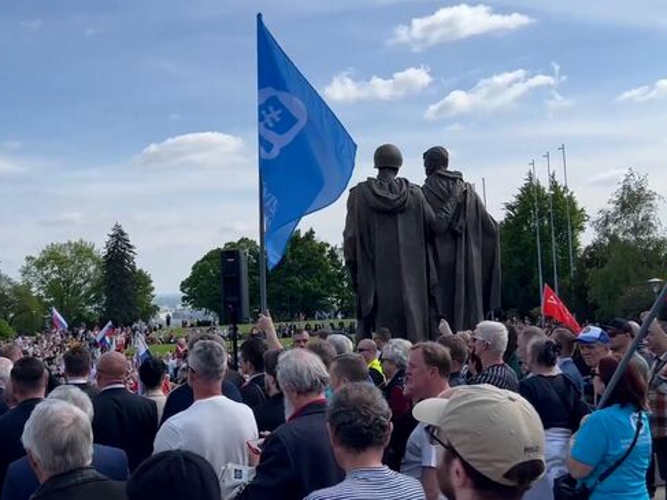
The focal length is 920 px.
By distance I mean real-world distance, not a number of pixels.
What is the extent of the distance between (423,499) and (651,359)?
5.89 m

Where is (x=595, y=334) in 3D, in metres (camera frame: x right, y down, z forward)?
(2.18, 0.71, 7.81)

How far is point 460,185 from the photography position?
39.6 feet

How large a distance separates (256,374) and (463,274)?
5.08 meters

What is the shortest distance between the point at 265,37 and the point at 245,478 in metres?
6.90

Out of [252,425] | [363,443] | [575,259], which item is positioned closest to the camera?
[363,443]

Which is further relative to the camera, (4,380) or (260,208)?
(260,208)

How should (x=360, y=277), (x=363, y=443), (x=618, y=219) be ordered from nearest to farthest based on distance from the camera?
(x=363, y=443), (x=360, y=277), (x=618, y=219)

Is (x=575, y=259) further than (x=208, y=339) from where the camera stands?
Yes

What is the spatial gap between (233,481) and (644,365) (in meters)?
2.87

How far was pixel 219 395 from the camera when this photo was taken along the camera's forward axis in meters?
5.59

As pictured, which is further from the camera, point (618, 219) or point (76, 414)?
point (618, 219)

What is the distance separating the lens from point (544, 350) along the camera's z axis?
660 centimetres

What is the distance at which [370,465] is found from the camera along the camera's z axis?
385 cm

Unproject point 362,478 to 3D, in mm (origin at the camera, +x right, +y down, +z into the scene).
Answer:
(117, 934, 3774)

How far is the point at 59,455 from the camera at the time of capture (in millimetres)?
3848

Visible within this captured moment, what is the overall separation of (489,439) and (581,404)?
4.16 m

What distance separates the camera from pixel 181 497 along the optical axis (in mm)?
3181

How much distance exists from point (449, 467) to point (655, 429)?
611 cm

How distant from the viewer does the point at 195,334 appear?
802cm

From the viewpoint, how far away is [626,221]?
6248cm

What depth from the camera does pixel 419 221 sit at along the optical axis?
38.7 feet

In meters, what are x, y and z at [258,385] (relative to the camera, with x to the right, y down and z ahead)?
(-0.62, 1.11, 7.53)
